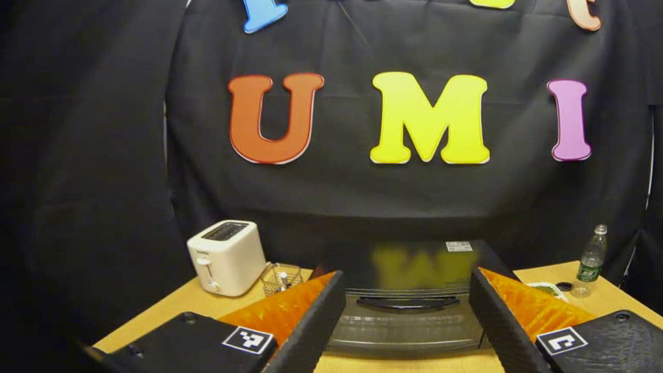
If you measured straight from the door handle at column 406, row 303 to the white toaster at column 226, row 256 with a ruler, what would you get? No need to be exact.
around 16 inches
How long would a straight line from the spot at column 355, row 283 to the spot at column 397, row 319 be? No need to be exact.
around 3 inches
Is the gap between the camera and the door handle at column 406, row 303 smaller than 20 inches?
yes
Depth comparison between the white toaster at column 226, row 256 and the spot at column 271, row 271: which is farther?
the spot at column 271, row 271
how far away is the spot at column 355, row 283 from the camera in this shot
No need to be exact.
around 15 inches
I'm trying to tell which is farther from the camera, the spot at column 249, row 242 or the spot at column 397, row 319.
the spot at column 249, row 242
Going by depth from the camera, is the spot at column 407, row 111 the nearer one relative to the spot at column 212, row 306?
no
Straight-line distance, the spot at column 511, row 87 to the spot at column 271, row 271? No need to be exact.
around 37 inches
